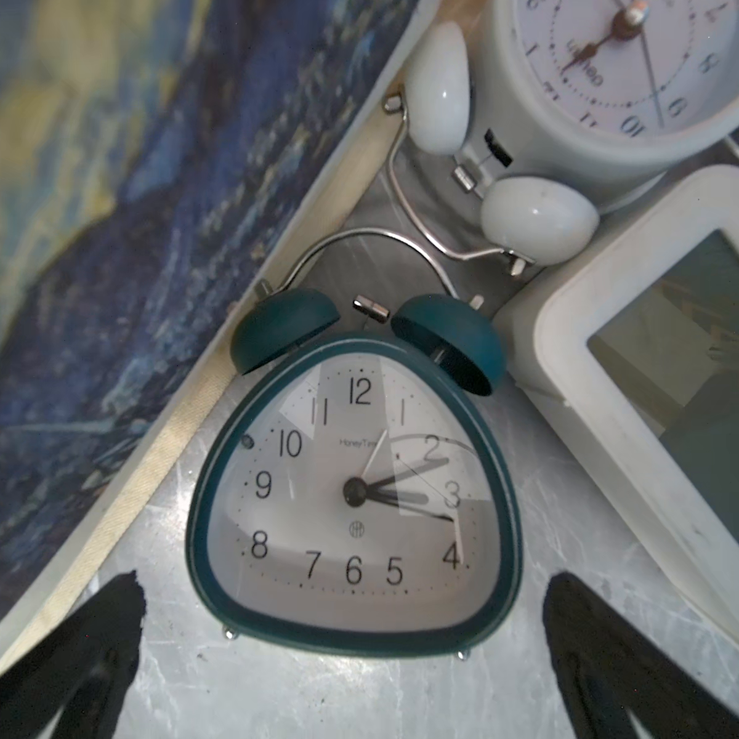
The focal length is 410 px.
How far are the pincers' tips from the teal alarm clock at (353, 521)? 2.2 cm.
